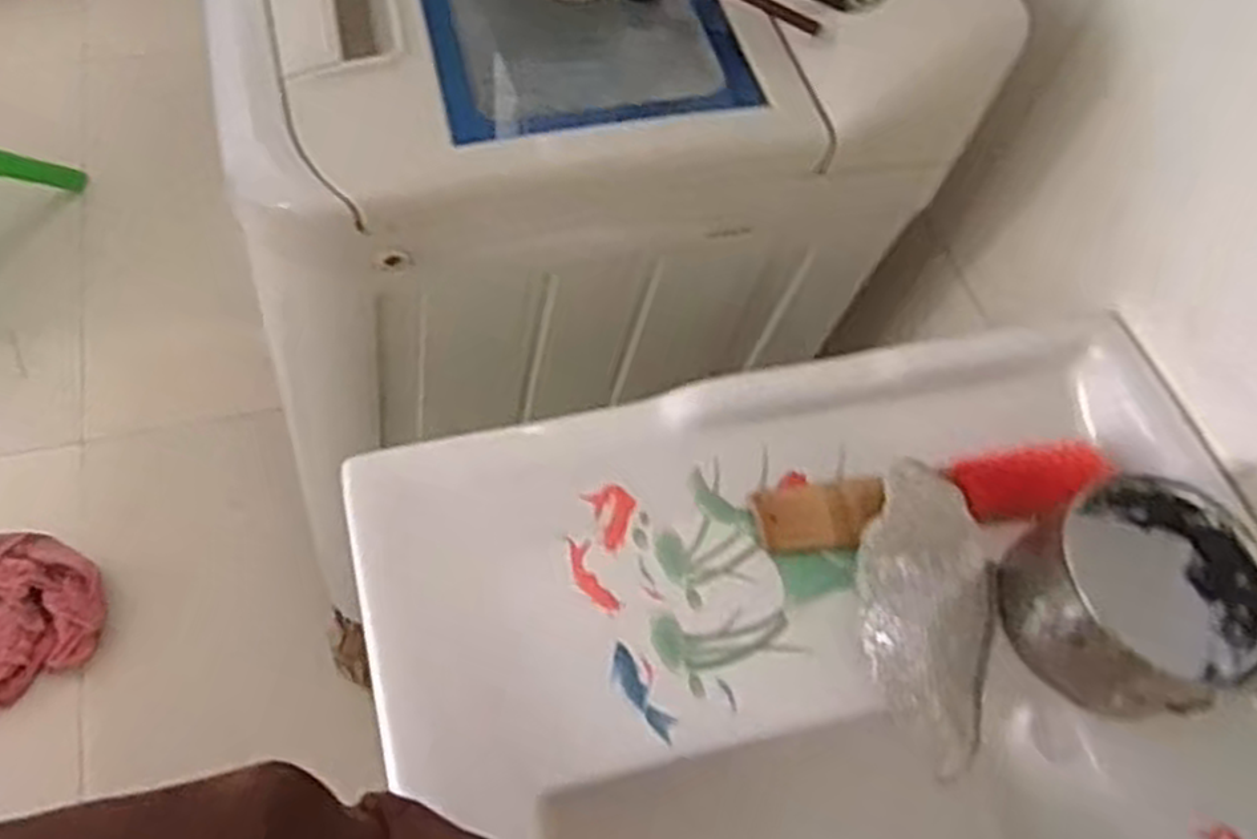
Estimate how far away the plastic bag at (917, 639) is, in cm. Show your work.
Opposite edges: (938, 470), (938, 776)
True size ≈ 15.6 cm
Size in the image = 776 - 470 = 306 px
Focal length ≈ 1000 px
Distance from the camera = focal length * true size / size in the image = 1000 * 15.6 / 306 = 51.0 cm
